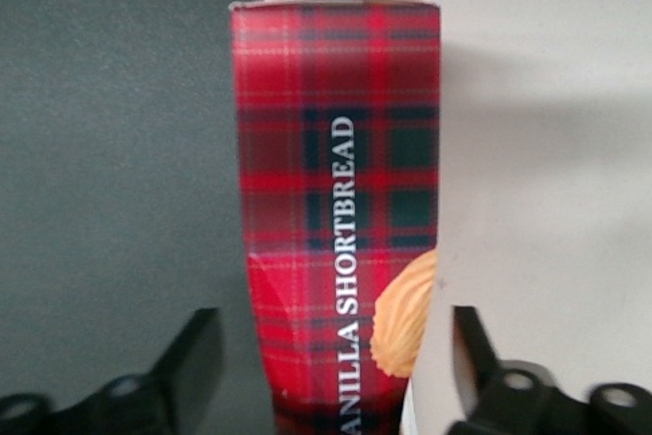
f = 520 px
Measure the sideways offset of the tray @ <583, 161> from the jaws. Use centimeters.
10.0 cm right
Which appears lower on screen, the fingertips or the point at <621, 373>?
the point at <621, 373>
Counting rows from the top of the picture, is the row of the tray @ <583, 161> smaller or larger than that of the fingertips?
smaller
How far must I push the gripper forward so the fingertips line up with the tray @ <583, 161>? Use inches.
approx. 2.2 in
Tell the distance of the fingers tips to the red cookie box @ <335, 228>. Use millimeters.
approx. 73 mm
